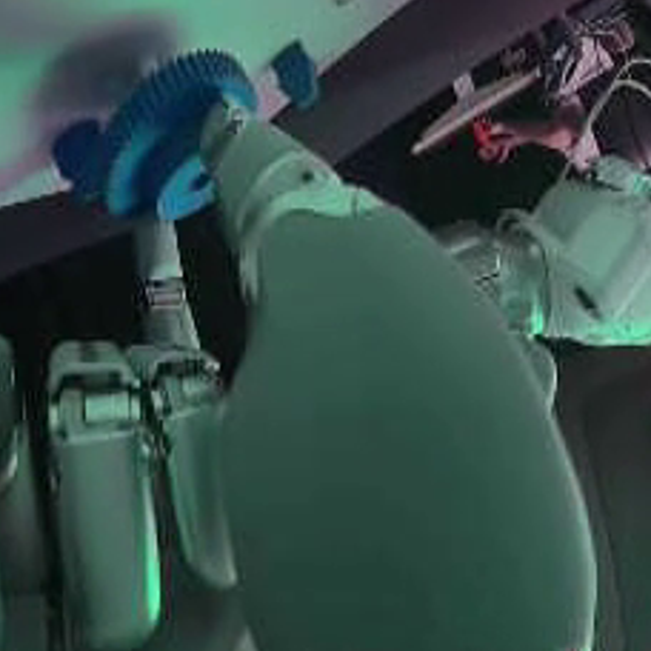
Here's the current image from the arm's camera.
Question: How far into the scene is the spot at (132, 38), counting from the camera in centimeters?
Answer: 10.4

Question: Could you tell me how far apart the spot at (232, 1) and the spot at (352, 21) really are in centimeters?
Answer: 9.8

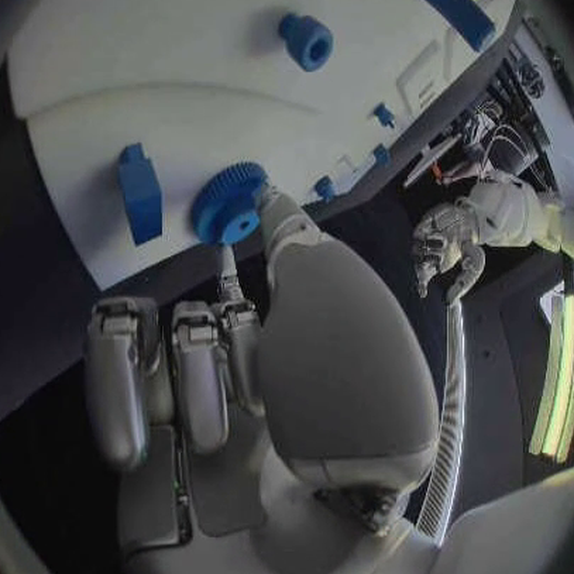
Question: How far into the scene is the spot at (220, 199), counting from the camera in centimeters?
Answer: 11.2

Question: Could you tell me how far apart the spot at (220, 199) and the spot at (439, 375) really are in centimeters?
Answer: 192.6

